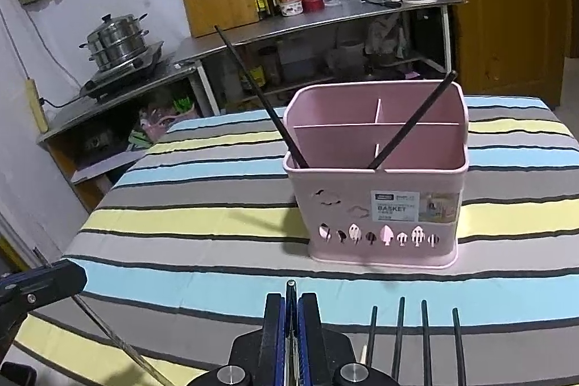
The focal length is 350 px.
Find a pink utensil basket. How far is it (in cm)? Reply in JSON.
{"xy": [392, 216], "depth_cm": 28.0}
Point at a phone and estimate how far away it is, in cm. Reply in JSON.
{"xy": [19, 381], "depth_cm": 29.0}
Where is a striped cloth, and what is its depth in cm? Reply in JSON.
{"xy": [572, 339], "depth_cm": 20.0}
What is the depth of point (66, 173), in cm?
132.5
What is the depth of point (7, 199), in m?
0.993
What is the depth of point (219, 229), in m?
0.408
